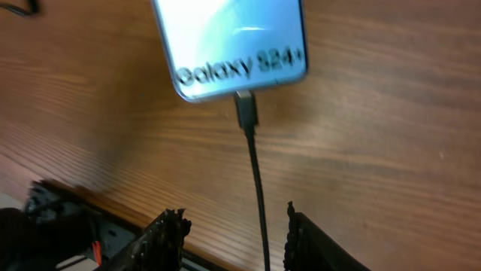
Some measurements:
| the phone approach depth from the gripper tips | 2.5 in |
